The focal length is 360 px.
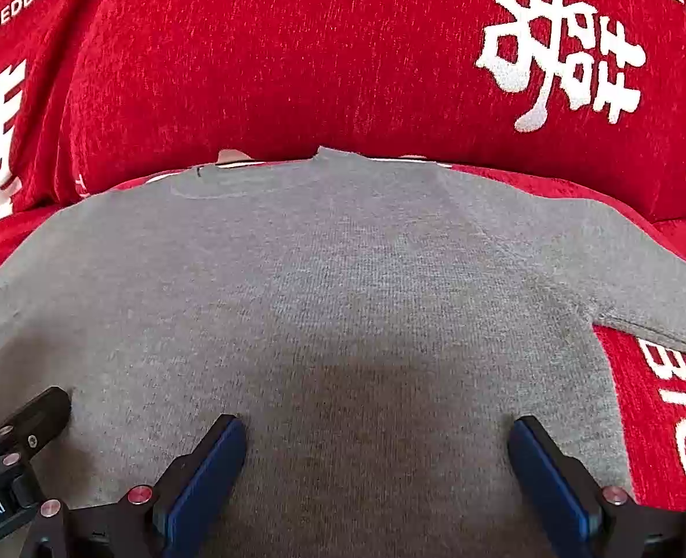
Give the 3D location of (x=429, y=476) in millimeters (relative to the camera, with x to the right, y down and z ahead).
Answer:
(26, 60, 95)

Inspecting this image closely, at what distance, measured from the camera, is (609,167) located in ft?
0.972

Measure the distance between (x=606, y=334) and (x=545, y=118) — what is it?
23.7 centimetres

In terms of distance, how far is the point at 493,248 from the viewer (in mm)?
187

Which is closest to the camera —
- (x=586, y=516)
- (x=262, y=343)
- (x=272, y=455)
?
(x=586, y=516)

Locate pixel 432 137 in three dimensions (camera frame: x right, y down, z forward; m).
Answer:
(0.084, -0.140, 0.322)

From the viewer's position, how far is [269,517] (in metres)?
0.088

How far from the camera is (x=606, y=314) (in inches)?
5.48

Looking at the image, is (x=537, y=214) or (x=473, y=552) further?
(x=537, y=214)

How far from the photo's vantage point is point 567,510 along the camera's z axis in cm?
5.7

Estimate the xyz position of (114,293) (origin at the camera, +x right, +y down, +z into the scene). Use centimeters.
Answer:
(-13.4, 0.4, 17.7)

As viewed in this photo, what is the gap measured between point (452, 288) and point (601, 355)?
75mm

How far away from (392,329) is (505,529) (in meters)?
0.088

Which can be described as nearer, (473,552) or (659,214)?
(473,552)

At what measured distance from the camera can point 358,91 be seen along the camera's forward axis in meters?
0.293

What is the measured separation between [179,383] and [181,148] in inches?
12.28

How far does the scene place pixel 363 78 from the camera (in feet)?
0.932

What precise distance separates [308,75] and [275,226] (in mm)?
167

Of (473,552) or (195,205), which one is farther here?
(195,205)

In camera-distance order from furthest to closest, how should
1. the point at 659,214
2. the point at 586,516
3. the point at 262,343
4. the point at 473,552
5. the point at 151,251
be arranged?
the point at 659,214 → the point at 151,251 → the point at 262,343 → the point at 473,552 → the point at 586,516

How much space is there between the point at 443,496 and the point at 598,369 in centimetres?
7.8

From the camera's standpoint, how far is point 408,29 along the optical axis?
0.253 metres

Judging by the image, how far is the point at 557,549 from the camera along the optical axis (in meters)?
0.055
